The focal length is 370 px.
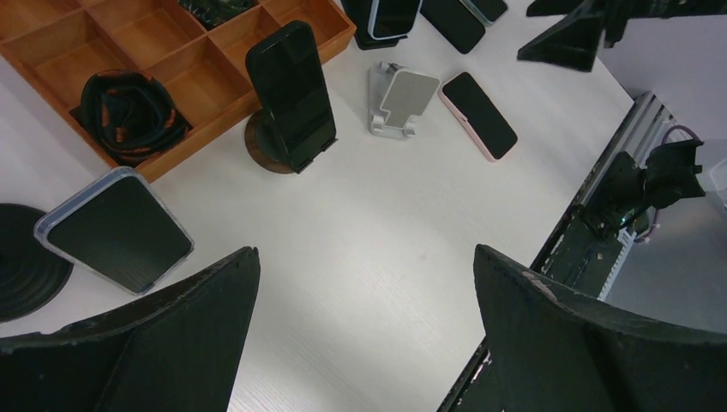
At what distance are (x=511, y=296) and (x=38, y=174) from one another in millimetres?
471

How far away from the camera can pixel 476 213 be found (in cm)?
56.2

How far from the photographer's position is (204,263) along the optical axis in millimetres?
413

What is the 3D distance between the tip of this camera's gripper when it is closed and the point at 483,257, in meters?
0.046

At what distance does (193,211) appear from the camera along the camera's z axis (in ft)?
1.383

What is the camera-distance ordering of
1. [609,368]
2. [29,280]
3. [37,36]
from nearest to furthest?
[609,368] → [29,280] → [37,36]

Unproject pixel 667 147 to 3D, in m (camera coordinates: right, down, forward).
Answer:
(0.469, -0.094, 0.576)

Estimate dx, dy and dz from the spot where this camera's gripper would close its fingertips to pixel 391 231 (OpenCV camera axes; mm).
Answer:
(32, 14, 355)

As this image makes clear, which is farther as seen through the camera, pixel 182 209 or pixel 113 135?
pixel 182 209

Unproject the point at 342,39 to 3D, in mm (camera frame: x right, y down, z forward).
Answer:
(-36, -228, 500)

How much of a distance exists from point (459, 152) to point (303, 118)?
0.278 m

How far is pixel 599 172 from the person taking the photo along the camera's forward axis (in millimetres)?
676

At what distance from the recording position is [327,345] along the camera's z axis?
17.35 inches

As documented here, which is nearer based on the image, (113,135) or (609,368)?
(609,368)

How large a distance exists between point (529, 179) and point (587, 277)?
188 millimetres

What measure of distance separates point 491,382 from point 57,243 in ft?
1.659

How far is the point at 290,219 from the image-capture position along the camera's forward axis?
45.9 centimetres

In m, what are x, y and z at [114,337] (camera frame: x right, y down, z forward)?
(-0.045, 0.023, 0.065)

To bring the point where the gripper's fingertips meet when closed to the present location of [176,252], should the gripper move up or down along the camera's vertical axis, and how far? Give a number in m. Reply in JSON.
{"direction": "down", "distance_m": 0.028}

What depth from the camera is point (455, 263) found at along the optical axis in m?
0.529

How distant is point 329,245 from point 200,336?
0.374 metres

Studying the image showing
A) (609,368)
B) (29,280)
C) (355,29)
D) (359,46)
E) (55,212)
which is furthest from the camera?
(359,46)

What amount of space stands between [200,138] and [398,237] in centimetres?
27.4

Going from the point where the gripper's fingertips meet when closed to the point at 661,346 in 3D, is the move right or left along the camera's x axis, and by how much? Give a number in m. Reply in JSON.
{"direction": "right", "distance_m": 0.045}

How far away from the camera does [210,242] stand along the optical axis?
421mm

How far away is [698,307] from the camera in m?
0.694

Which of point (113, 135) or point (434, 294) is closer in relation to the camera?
point (113, 135)
